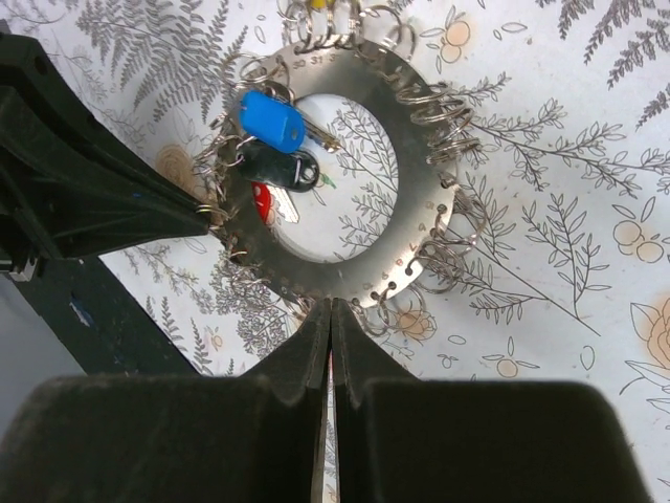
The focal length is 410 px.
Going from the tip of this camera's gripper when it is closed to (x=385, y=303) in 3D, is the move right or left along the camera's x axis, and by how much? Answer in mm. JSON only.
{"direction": "right", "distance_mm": 28}

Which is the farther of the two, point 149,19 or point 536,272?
point 149,19

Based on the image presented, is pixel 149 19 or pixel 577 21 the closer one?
pixel 577 21

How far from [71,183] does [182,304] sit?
13.4 cm

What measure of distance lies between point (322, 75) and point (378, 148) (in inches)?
1.84

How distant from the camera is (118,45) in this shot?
274mm

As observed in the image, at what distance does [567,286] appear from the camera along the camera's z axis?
6.72 inches

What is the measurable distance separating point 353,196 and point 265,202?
57 mm

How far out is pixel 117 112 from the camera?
0.946 feet

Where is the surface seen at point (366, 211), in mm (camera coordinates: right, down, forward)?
(16, -23, 209)

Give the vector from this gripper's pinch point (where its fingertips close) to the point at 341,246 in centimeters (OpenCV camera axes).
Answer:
(0.5, -2.4, 7.1)

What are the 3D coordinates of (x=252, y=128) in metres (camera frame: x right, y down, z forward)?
(-0.041, -0.064, 0.205)

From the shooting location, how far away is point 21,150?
0.521 ft

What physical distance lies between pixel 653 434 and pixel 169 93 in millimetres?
309

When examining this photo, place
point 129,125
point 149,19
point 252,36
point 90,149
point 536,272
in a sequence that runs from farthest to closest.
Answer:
1. point 129,125
2. point 149,19
3. point 252,36
4. point 90,149
5. point 536,272

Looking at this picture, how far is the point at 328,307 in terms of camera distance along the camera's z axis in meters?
0.133

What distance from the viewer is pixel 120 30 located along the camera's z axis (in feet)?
0.886

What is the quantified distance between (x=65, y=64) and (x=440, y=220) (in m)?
0.306

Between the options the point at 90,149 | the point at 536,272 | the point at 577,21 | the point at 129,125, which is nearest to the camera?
the point at 577,21

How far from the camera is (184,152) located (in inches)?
10.37

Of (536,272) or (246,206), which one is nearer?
(536,272)

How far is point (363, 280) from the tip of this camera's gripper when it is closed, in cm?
6.7

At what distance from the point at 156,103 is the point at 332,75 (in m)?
0.133

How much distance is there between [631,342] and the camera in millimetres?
163

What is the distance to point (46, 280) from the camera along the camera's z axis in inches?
15.41

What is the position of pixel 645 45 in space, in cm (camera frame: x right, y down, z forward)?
(10.9, -7.4, 14.3)

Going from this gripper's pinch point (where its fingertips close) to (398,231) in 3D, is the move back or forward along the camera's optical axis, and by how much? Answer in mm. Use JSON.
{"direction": "forward", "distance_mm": 53}
